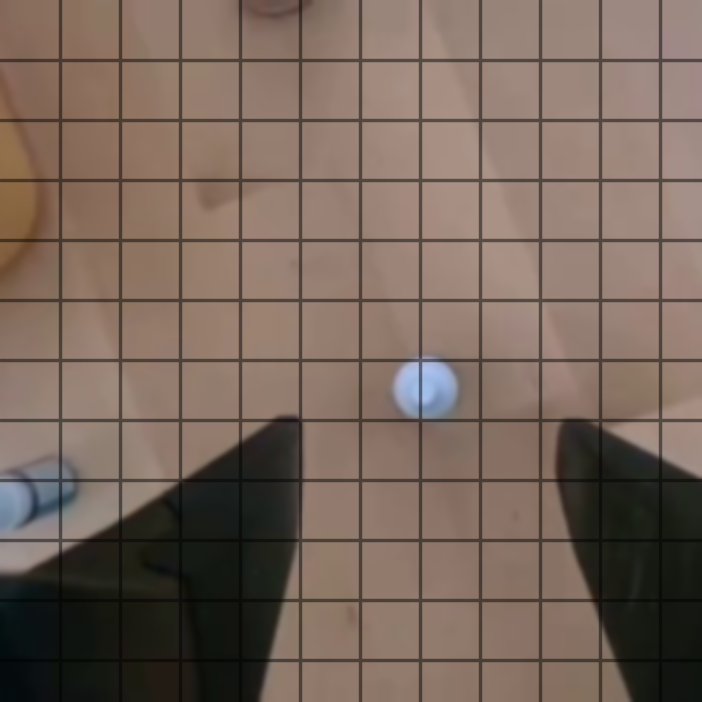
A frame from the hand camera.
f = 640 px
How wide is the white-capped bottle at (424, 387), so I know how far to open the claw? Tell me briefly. 0.7 inches
